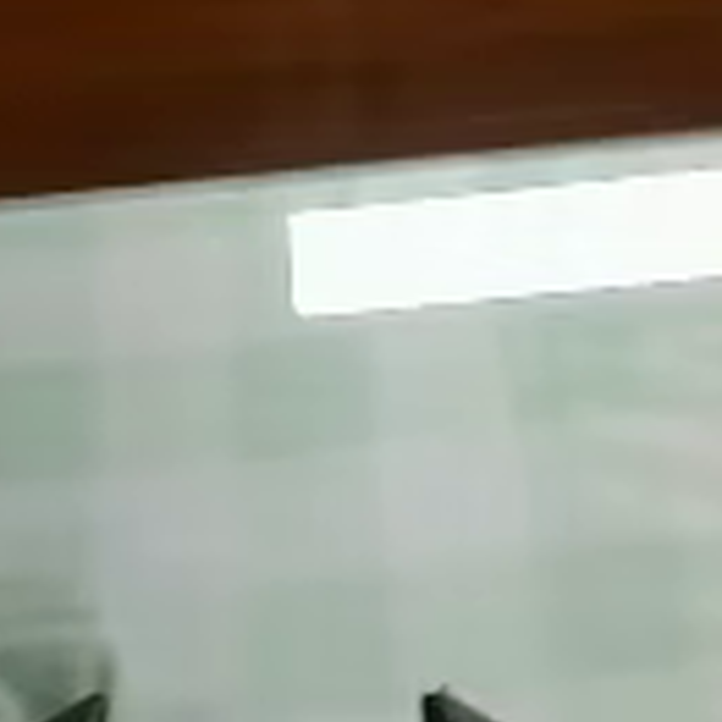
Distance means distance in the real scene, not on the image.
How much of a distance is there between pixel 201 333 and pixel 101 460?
0.051 metres

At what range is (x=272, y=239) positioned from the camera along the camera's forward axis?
1.307 feet

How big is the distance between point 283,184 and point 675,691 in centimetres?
19.5

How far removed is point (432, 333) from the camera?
38.6 cm

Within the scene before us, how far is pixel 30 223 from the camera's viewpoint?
1.294 feet

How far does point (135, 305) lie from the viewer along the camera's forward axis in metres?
0.382

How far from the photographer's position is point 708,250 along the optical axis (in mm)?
410

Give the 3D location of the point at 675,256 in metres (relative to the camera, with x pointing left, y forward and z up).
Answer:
(-0.097, 0.408, 0.032)

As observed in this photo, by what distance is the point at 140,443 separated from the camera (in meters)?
0.357

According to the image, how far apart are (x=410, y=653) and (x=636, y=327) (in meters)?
0.128

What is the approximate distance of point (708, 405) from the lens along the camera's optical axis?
38.1 centimetres

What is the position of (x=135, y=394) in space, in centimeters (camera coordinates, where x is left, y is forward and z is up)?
(6.6, 36.6, -0.9)

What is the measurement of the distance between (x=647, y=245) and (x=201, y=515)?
0.167 meters

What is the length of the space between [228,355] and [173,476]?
4.3 cm

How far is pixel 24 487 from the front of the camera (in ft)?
1.137

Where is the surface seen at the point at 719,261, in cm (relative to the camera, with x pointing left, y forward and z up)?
(-11.0, 40.8, 3.0)

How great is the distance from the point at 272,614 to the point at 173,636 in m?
0.027

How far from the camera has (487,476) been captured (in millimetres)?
362
